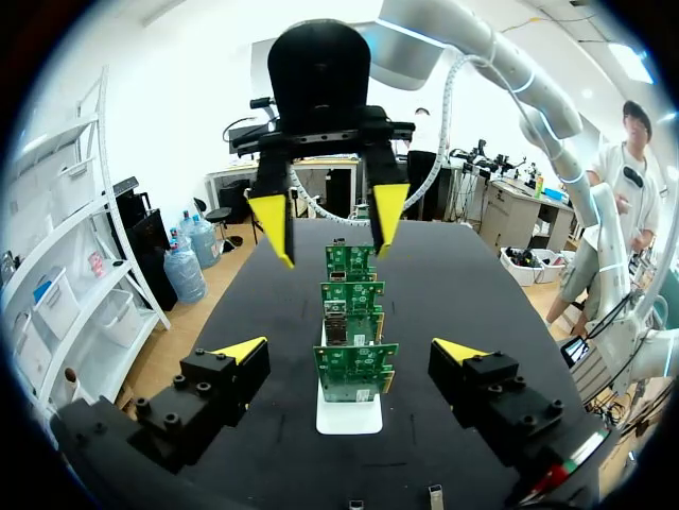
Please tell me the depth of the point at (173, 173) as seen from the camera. 61.9 inches
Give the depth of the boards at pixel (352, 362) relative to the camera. 6.7 inches
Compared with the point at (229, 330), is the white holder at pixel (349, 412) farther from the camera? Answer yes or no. no
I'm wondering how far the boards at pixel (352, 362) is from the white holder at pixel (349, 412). 4.8 inches
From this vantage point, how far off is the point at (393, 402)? 9.7 inches
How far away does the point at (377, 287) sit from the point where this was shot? 8.9 inches
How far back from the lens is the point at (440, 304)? 15.9 inches
